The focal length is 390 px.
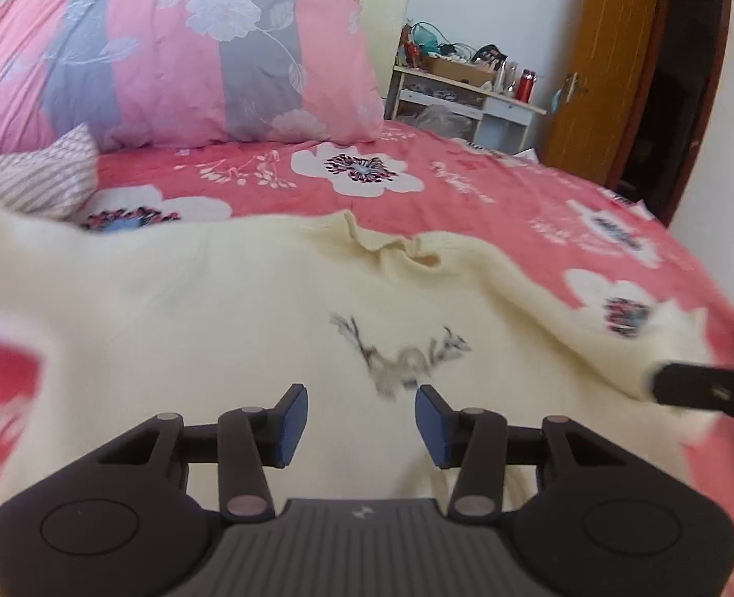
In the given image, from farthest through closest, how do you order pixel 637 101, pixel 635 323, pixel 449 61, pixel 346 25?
pixel 637 101 > pixel 449 61 > pixel 346 25 > pixel 635 323

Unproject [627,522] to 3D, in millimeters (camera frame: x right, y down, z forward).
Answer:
(46, 39, 49)

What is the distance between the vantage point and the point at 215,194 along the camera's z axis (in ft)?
1.475

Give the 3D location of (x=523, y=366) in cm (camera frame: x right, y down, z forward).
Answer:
(11.8, 5.1, 27.4)

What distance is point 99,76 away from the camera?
0.397m

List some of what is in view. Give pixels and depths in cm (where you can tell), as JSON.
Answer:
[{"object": "striped garment", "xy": [21, 181]}, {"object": "red flowered bed", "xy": [488, 197], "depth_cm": 65.1}, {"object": "wooden door", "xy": [596, 62], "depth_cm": 164.3}, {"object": "cream sweater", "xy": [234, 311], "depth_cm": 26.6}]

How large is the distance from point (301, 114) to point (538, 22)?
214.8 cm

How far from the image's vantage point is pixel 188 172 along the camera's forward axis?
1.602 feet

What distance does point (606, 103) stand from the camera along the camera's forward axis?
6.057ft

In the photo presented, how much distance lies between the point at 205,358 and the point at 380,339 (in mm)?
121

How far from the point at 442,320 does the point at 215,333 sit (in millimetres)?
172

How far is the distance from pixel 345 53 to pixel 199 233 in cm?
47.5

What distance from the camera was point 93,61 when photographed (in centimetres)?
37.7

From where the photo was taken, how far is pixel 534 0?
1.700m

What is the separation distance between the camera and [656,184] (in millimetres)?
2251

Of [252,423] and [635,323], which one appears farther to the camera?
[635,323]

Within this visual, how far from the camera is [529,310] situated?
0.313m
